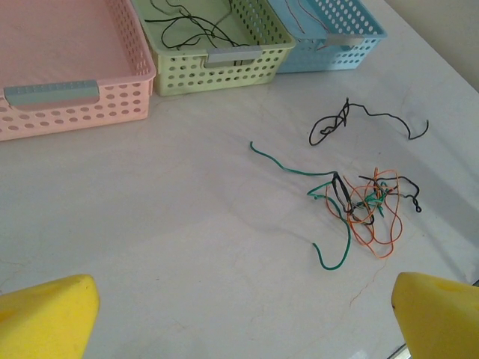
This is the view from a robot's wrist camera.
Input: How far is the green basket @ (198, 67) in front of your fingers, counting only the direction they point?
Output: About 34.4 centimetres along the axis.
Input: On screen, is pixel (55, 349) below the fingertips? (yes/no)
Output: Yes.
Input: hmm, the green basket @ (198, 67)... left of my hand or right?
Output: Looks like left.
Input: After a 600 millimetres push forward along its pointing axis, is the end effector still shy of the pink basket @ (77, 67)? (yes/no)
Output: no
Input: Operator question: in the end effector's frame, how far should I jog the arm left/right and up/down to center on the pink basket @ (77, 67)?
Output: It's 22.9 centimetres left and 3.6 centimetres up in the gripper's frame.
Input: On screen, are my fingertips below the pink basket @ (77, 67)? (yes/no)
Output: Yes.
